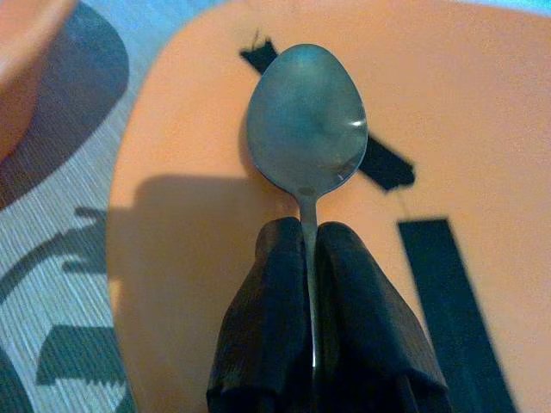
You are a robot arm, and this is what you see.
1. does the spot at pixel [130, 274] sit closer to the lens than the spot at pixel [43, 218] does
Yes
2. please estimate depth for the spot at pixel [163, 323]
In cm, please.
Its depth is about 9.7 centimeters.
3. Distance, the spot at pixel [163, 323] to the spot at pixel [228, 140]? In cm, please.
Somewhere around 6.7 centimeters.
